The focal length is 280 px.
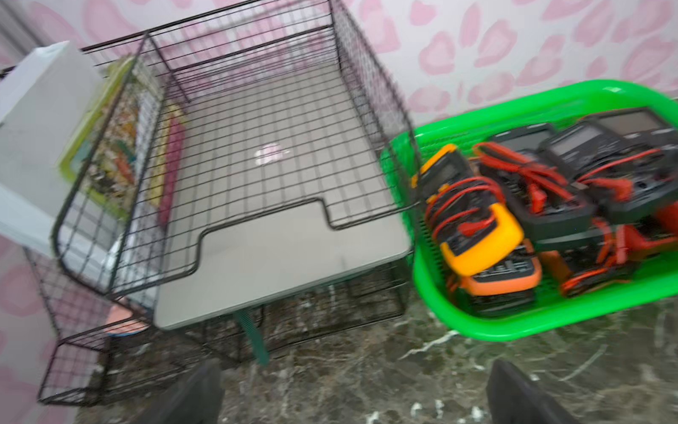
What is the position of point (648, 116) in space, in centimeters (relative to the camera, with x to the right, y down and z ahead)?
(38.0, -11.0, 33.1)

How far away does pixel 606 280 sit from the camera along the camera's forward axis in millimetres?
273

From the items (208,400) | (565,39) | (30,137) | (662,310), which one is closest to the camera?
(208,400)

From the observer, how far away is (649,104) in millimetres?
342

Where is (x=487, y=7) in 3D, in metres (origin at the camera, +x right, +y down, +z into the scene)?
(0.201, -0.257, 0.377)

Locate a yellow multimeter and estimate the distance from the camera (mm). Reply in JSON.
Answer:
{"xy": [478, 238], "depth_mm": 245}

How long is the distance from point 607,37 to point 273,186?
0.528m

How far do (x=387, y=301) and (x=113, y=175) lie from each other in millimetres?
327

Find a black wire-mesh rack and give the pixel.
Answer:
[236, 145]

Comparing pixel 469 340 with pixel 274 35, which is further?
pixel 274 35

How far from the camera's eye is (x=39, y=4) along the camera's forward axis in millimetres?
357

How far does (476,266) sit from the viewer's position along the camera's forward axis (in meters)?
0.248

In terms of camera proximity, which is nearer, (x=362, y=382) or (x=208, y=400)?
(x=208, y=400)

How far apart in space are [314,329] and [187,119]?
1.004 ft

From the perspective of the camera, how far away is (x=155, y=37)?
1.196 feet

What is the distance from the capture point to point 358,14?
0.378 meters

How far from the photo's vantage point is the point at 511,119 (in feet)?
1.244

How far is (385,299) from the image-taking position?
14.53 inches

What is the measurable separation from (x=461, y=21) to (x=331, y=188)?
308 millimetres
